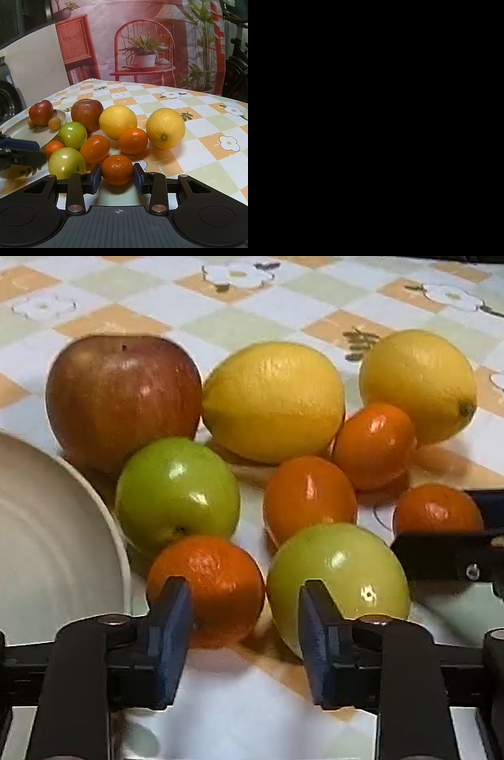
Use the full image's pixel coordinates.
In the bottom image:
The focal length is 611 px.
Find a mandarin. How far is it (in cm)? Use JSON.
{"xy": [207, 589], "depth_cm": 18.2}
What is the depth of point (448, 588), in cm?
23.4
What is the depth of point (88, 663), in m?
0.089
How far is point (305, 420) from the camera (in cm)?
26.2
